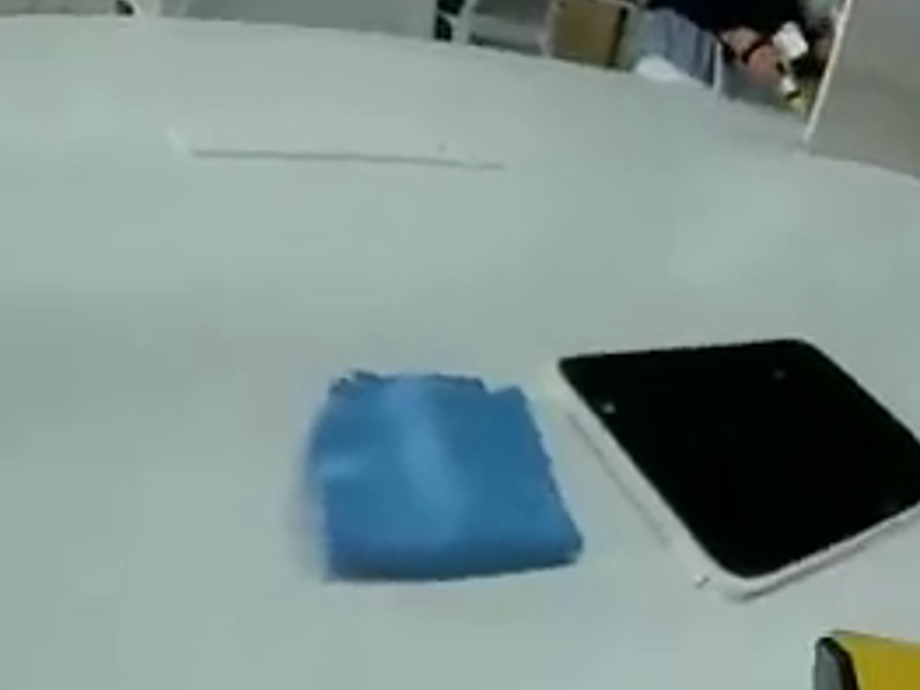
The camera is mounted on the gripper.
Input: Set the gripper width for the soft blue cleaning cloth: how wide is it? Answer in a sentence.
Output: The soft blue cleaning cloth is approximately 10 cm in width.
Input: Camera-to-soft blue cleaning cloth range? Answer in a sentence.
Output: The soft blue cleaning cloth is at a depth of 29 cm.
